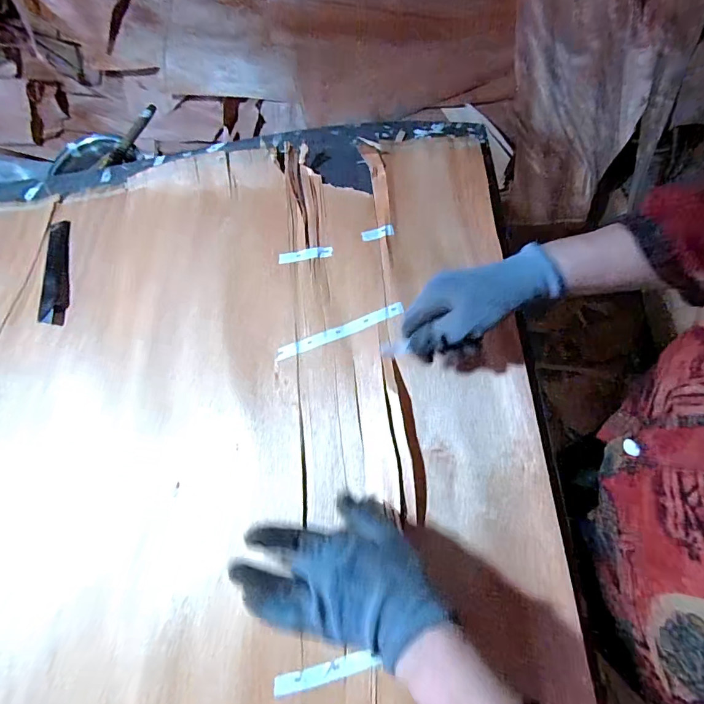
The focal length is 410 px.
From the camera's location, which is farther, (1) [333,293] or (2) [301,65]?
(2) [301,65]

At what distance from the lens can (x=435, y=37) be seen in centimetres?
121.9

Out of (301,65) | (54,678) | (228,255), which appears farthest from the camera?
(301,65)

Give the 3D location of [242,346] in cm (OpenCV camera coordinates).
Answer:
(-12.0, -0.6, 44.8)

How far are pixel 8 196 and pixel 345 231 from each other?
505 millimetres

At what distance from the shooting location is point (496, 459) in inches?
16.18

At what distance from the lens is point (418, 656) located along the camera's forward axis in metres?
0.28

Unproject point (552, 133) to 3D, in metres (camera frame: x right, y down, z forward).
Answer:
(0.586, -0.638, 1.197)

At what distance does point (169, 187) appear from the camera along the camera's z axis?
0.53 metres

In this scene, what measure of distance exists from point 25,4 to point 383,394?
1.36m

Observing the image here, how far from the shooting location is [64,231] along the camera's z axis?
540mm

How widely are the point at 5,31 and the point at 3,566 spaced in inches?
52.21

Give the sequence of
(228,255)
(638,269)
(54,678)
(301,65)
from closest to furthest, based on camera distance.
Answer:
(638,269) < (54,678) < (228,255) < (301,65)

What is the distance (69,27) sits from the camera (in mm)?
1053

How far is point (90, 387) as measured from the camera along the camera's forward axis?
0.45m

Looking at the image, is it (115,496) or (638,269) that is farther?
(115,496)

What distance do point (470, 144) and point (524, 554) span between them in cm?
48.1

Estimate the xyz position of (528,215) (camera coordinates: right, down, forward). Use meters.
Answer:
(0.611, -0.473, 1.418)

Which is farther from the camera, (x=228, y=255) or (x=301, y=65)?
(x=301, y=65)

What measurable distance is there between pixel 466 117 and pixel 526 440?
1.07 m

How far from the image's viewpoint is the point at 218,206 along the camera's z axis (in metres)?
0.51

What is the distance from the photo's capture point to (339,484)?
39.4cm

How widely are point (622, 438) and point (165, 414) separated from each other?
41.3 centimetres
